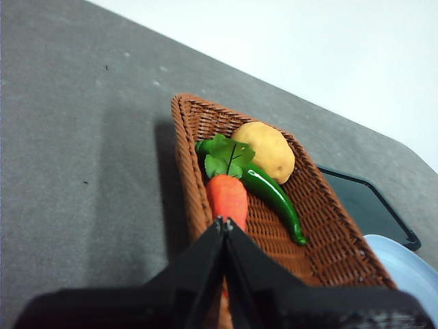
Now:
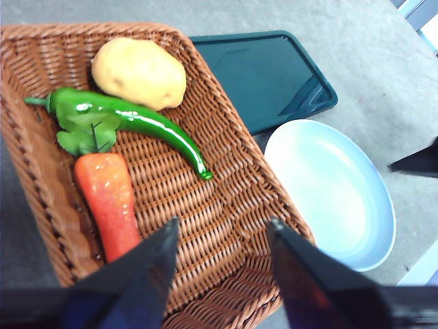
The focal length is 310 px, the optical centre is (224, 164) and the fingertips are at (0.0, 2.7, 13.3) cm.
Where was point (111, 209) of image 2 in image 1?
[231, 213]
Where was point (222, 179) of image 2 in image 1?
[315, 249]
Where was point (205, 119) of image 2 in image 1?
[305, 198]
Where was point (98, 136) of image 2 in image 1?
[231, 166]
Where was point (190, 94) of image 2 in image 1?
[294, 179]
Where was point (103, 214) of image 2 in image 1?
[224, 214]
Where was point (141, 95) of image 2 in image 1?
[262, 159]
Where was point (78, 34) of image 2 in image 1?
[229, 114]
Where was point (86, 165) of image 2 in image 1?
[220, 180]
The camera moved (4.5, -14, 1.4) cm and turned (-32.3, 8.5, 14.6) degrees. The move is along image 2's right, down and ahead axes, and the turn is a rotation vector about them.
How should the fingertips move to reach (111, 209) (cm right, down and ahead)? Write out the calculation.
Match in image 1: (231, 213)
Lens distortion: small
Without the rotation = (231, 213) rotated by (32.3, -8.5, -14.6) degrees = (172, 35)
Parallax in y = 35 − 209 = -174 px
Pixels from centre = 35 − 164 = -129 px
Depth = (focal length × move down − pixels from centre × move ahead) ÷ parallax = (310 × (-14) − (-129) × 1.4) ÷ (-174) = (-4340 − (-180.6)) ÷ (-174) = -4159.4 ÷ (-174) = 23.9 cm
Right of the camera = (x − centre x) × depth ÷ focal length = (111 − 224) × 23.9 ÷ 310 = -8.7 cm
Down from the camera = (y − centre y) × depth ÷ focal length = (209 − 164) × 23.9 ÷ 310 = 3.5 cm
Offset = (right, down, depth) − fingertips = (-8.7, 3.5, 23.9) − (0.0, 2.7, 13.3) = (-8.7, 0.8, 10.6) cm
Between the fingers? no
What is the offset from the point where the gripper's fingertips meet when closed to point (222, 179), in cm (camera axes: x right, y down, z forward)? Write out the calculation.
Match in image 1: (315, 249)
Lens distortion: small
Without the rotation = (315, 249) rotated by (32.3, -8.5, -14.6) degrees = (263, 51)
Parallax in y = 51 − 179 = -128 px
Pixels from centre = 51 − 164 = -113 px
Depth = (focal length × move down − pixels from centre × move ahead) ÷ parallax = (310 × (-14) − (-113) × 1.4) ÷ (-128) = (-4340 − (-158.2)) ÷ (-128) = -4181.8 ÷ (-128) = 32.7 cm
Right of the camera = (x − centre x) × depth ÷ focal length = (222 − 224) × 32.7 ÷ 310 = -0.2 cm
Down from the camera = (y − centre y) × depth ÷ focal length = (179 − 164) × 32.7 ÷ 310 = 1.6 cm
Offset = (right, down, depth) − fingertips = (-0.2, 1.6, 32.7) − (0.0, 2.7, 13.3) = (-0.2, -1.1, 19.4) cm
Between the fingers? no
